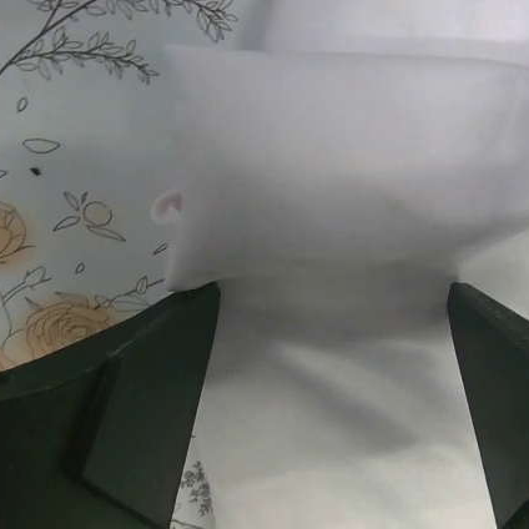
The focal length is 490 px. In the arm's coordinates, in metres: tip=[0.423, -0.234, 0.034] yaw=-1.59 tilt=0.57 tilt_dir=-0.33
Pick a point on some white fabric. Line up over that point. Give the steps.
White fabric: at (343, 429)
Going straight down, the gripper lands at: (331, 293)
Error right in the image: about 0.005 m
Error up in the image: about -0.053 m
Image right, in the arm's axes = (cos(yaw), sin(yaw)) = (cos(-1.59), sin(-1.59)) = (-0.019, -1.000)
Image up, in the arm's axes = (-sin(yaw), cos(yaw)) = (1.000, -0.019)
Move = error right * image right + error up * image up = 0.005 * (-0.019, -1.000) + (-0.053) * (1.000, -0.019) = (-0.053, -0.004) m
Target = tip + move = (0.423, -0.234) + (-0.053, -0.004) = (0.370, -0.238) m
Distance to move = sqrt((-0.053)^2 + (-0.004)^2) = 0.053 m
Already lined up (within 0.02 m)? 0.053 >= 0.02, so no
